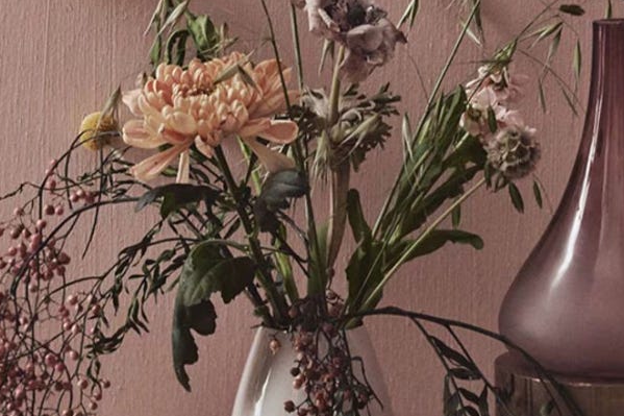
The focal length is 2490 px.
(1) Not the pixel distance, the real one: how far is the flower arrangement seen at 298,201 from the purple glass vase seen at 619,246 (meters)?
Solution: 0.29 metres
